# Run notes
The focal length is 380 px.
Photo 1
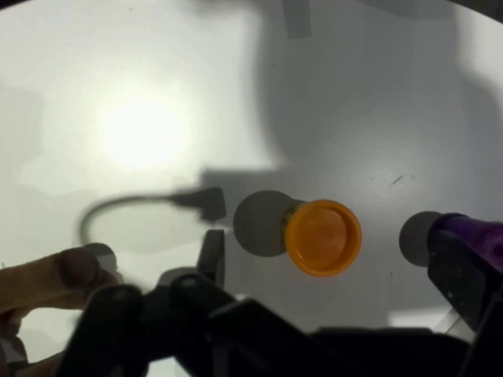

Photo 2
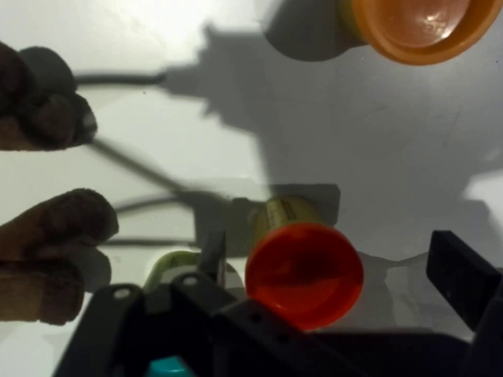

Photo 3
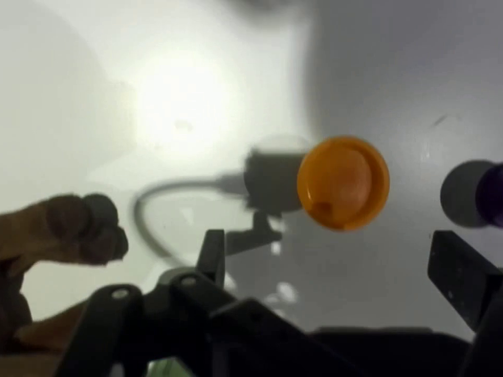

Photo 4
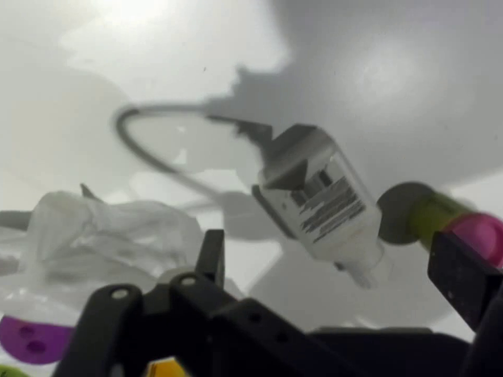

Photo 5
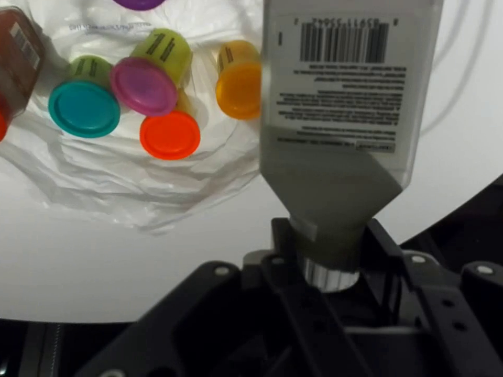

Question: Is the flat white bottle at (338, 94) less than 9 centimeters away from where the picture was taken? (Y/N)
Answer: N

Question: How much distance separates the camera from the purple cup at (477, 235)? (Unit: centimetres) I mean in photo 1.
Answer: 27.3

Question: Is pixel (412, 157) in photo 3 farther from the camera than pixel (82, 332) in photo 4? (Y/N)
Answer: Y

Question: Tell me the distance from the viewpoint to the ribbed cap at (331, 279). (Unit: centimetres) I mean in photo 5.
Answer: 15.6

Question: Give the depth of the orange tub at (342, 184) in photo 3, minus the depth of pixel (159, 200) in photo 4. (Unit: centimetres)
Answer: -6.4

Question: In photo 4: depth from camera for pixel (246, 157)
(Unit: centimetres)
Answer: 26.8

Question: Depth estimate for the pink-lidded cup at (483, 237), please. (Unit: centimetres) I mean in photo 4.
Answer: 25.8

